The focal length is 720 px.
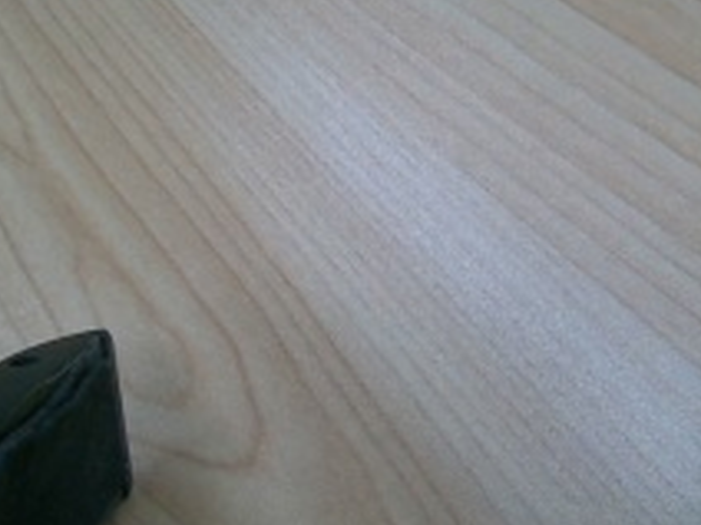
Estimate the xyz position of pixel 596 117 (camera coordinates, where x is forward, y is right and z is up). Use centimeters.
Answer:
(12.2, 4.2, 2.5)

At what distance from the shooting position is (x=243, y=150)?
123 millimetres

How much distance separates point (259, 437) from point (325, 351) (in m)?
0.015

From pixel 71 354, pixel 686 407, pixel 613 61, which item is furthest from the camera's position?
pixel 613 61

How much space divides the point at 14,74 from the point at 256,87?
44mm

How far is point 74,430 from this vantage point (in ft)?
0.231

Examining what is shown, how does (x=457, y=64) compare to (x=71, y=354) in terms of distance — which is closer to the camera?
(x=71, y=354)

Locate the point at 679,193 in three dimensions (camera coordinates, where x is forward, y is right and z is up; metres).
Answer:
(0.113, 0.053, 0.011)

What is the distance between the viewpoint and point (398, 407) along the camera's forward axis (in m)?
0.099

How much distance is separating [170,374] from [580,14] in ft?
0.321

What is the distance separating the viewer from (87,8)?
0.143 meters

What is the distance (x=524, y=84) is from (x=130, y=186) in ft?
0.227

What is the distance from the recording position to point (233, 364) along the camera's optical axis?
10.4 cm

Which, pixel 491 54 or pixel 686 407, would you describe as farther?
pixel 491 54

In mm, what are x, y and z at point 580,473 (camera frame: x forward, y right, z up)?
(92, 31, -28)

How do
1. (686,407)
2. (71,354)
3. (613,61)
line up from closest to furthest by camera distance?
(71,354)
(686,407)
(613,61)

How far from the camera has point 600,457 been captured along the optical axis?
9.3cm

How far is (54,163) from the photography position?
12.4 cm

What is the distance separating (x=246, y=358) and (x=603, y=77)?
0.079m

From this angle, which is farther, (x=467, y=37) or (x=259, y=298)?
(x=467, y=37)

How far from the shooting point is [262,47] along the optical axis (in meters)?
0.135

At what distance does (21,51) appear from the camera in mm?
138

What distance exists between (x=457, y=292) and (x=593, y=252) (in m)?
0.022
